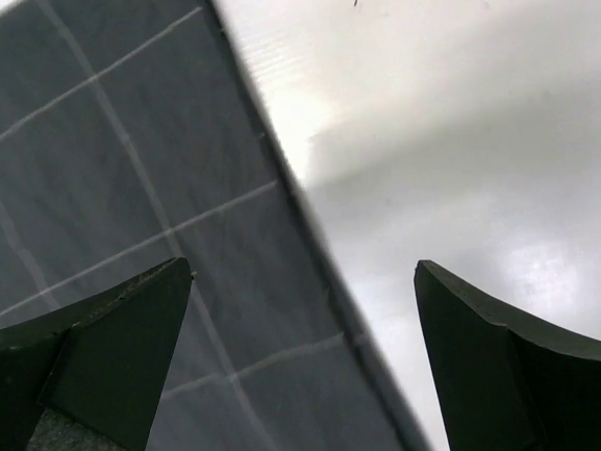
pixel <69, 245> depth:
0.25m.
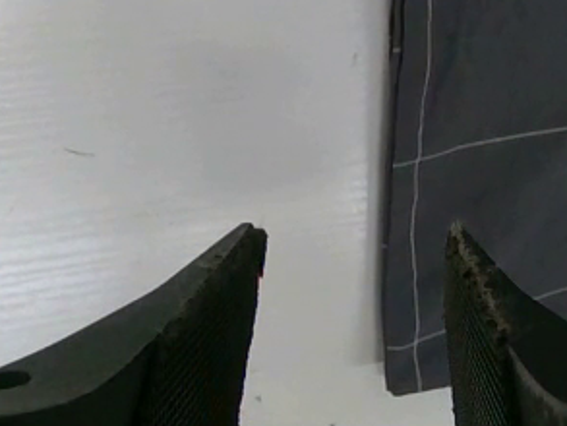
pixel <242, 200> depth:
0.33m.
